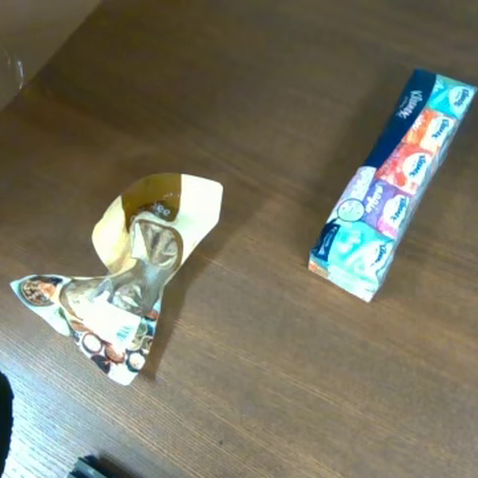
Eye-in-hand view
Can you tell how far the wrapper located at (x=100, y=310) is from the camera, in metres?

0.408 m.

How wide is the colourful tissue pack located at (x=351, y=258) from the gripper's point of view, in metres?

0.065 m.

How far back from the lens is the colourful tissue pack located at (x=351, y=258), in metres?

0.400 m.

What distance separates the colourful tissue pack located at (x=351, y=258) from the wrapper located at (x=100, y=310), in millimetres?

241 mm.

